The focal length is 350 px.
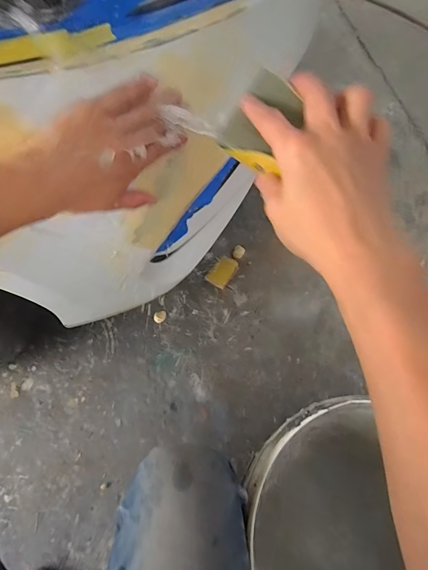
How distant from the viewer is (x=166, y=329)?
0.821 metres

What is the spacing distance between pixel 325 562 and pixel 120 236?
1.677ft

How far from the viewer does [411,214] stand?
958 mm

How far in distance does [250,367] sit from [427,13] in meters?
1.755

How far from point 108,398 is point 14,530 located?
11.03 inches

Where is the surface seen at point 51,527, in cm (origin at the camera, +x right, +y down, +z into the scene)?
(-31.1, 46.4, 67.0)

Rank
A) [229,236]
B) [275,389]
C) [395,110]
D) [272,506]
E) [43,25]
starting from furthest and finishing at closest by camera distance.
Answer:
[395,110], [229,236], [275,389], [272,506], [43,25]

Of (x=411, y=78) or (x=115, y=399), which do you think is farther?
(x=411, y=78)

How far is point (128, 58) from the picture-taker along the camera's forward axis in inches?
12.08

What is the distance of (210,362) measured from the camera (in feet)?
2.600

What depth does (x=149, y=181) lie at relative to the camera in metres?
0.378

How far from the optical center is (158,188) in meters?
0.391

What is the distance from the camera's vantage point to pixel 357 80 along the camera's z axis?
49.22 inches

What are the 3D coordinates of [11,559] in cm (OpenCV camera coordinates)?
(-37.3, 50.5, 64.6)

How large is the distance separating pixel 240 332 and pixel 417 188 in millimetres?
659

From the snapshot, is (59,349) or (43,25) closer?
(43,25)

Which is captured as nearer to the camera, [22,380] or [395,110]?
[22,380]

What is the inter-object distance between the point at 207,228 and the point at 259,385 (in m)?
0.365

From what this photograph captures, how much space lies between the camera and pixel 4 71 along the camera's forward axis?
0.855 feet

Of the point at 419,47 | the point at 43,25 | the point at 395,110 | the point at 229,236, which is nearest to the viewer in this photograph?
the point at 43,25

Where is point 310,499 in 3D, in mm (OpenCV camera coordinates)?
(141, 314, 517)

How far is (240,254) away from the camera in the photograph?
35.38 inches

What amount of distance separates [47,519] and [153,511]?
0.497 m
